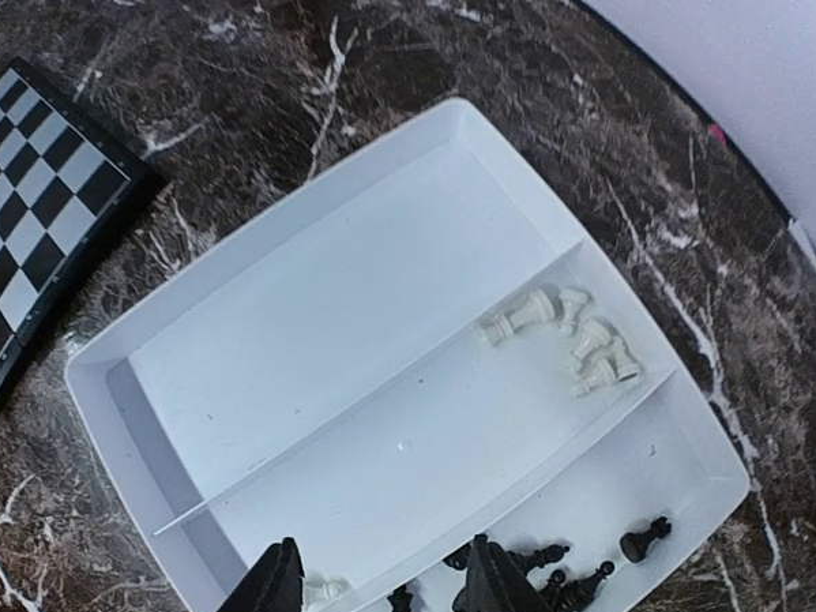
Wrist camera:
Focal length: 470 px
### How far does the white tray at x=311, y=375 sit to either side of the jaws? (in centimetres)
left 3.8 centimetres

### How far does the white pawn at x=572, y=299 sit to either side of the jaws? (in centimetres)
right 9.7 centimetres

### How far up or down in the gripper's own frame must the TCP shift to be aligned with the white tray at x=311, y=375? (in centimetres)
down 3.8 centimetres

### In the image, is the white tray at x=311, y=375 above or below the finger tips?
above

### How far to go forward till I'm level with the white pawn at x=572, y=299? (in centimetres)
14.9 centimetres

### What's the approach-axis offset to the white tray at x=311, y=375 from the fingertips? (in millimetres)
143 millimetres

